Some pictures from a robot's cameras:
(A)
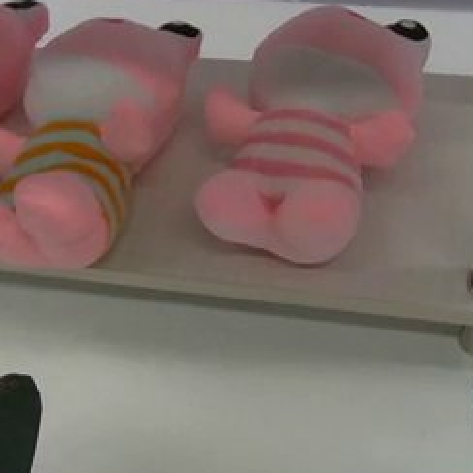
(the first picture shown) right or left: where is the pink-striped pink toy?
right
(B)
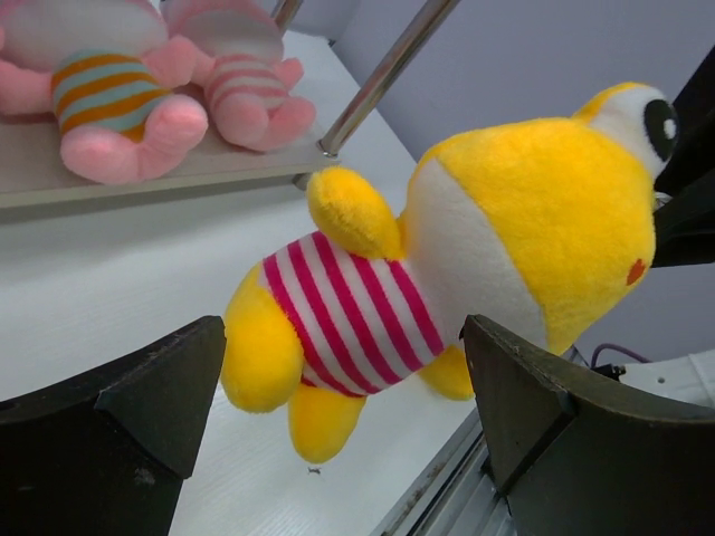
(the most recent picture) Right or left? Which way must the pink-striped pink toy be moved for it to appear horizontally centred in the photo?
right
